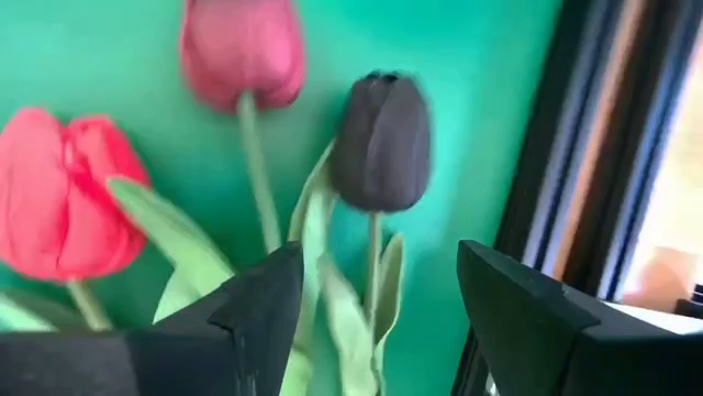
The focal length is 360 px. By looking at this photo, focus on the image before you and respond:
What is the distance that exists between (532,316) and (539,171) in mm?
114

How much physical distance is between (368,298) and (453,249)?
0.050m

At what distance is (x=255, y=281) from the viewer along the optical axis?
0.247ft

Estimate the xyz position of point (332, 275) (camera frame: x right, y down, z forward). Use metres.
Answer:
(-0.007, 0.030, 0.132)

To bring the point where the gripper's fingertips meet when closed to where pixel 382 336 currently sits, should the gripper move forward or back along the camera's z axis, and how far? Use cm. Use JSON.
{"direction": "forward", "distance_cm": 4.4}

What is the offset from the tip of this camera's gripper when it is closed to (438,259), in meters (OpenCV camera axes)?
(0.031, 0.012, 0.059)

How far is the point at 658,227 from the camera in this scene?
0.199m

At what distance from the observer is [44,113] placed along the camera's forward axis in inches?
3.79

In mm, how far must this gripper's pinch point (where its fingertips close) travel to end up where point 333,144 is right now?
43

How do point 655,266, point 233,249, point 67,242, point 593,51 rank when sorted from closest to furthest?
point 67,242 → point 233,249 → point 593,51 → point 655,266

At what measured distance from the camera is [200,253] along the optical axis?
10.8cm

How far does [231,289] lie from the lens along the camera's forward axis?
0.234 ft

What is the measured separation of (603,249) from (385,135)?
5.77 inches

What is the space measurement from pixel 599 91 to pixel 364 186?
134mm

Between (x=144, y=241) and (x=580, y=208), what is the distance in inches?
7.61

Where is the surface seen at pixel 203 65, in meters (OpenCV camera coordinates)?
(-0.043, -0.038, 0.104)

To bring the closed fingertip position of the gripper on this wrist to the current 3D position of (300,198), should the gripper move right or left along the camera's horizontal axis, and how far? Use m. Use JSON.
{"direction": "left", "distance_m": 0.029}

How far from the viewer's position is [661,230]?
0.201m

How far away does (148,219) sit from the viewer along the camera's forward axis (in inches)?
3.98

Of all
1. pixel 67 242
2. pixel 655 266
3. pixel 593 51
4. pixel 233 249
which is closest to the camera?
pixel 67 242

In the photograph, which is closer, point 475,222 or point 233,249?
point 233,249

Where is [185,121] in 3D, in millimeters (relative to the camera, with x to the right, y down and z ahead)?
(-59, -26, 125)

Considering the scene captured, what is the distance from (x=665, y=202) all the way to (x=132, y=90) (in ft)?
0.877

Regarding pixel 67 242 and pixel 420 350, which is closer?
pixel 67 242

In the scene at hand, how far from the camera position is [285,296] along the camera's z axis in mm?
81

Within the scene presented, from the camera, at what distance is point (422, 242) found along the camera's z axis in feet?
0.538

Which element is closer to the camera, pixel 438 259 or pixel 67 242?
pixel 67 242
